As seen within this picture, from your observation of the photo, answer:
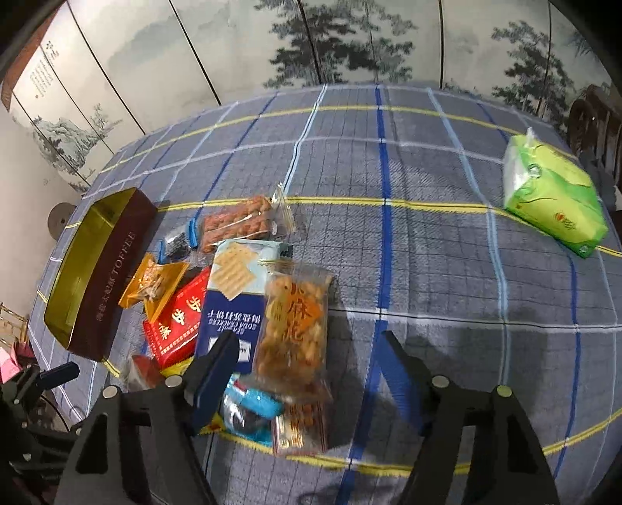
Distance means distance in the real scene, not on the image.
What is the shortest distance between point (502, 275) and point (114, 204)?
51.8cm

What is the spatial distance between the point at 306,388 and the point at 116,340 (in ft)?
0.744

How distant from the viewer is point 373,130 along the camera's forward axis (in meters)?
0.268

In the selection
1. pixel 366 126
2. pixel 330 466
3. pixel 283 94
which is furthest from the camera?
pixel 283 94

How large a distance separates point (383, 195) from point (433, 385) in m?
0.184

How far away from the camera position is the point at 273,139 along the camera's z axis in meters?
0.301

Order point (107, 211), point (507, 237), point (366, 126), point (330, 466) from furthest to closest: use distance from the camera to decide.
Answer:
point (107, 211)
point (366, 126)
point (507, 237)
point (330, 466)

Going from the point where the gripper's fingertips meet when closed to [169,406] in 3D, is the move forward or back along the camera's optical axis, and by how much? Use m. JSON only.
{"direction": "back", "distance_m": 0.073}

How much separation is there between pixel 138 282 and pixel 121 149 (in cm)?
75.1

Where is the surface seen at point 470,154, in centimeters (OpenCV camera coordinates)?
(20.3, -14.2, 22.0)

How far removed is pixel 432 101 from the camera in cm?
29.5

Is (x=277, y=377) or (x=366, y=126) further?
(x=366, y=126)

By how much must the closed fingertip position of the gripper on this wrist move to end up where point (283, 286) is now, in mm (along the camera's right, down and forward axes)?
(-16, -25, 26)

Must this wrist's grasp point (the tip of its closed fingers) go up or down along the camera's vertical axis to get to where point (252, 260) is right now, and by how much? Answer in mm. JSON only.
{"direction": "up", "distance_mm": 43}

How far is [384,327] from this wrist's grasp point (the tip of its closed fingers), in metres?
0.061

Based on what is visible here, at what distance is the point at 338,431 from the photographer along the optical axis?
0.130 m

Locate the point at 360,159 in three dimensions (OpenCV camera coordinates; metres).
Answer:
(0.060, -0.123, 0.242)

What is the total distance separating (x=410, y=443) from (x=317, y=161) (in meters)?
0.282

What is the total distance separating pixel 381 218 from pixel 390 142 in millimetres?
127

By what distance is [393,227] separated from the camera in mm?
193

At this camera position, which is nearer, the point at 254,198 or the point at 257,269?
the point at 257,269

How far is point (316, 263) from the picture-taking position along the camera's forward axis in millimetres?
194

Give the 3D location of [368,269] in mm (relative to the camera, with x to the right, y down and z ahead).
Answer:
(48, 1, 180)

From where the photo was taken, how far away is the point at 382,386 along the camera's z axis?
0.454 feet

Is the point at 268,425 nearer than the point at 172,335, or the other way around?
the point at 268,425

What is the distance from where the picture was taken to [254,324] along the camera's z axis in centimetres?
15.9

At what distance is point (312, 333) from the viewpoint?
0.139m
